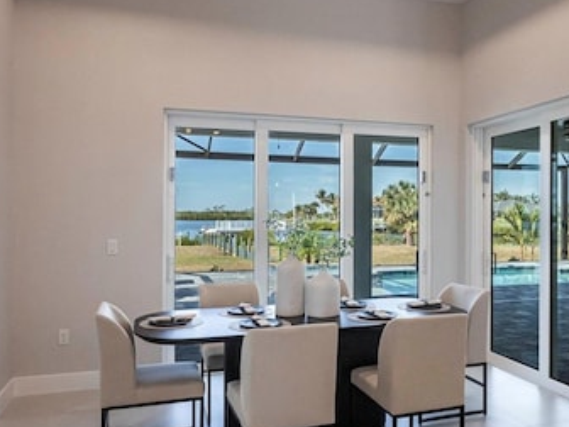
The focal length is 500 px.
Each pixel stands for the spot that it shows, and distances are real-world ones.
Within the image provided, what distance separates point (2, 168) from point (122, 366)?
193cm

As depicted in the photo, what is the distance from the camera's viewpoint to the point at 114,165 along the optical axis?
4107 millimetres

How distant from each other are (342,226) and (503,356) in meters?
1.91

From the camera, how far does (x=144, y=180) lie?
4.16 m

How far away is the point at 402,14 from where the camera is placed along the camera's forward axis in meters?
4.79

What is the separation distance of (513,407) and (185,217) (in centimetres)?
300

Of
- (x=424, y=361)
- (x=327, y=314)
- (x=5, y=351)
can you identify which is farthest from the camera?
(x=5, y=351)

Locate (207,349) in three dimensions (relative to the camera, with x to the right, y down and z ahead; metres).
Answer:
(-0.54, 0.98, 3.56)

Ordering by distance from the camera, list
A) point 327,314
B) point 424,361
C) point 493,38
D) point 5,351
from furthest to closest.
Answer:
point 493,38
point 5,351
point 327,314
point 424,361

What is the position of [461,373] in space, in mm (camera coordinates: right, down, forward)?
(961, 868, 2634)

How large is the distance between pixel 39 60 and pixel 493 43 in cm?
384

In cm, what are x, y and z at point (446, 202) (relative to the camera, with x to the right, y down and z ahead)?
(161, -10, 488)

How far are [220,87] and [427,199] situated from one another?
87.7 inches

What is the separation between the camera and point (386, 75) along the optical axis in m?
4.74

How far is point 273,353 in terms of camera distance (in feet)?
7.52

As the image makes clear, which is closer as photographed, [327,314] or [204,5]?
[327,314]

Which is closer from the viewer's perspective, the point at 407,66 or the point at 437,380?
the point at 437,380

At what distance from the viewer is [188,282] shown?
4.37m

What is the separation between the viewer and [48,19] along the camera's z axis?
4.01 metres

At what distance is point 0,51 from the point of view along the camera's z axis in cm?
362

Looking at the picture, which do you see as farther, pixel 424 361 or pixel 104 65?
pixel 104 65

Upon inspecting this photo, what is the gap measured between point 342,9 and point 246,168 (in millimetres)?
1718

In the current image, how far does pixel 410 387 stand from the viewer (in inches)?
99.9
